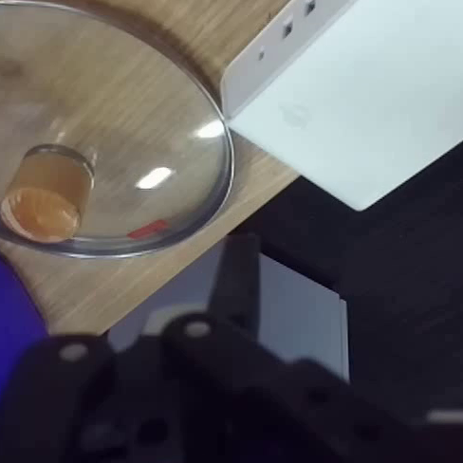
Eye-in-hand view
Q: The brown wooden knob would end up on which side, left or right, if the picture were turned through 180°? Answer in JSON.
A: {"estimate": "right"}
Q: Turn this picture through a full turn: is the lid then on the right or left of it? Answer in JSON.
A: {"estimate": "left"}
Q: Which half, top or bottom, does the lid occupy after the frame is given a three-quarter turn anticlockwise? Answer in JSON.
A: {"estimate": "top"}
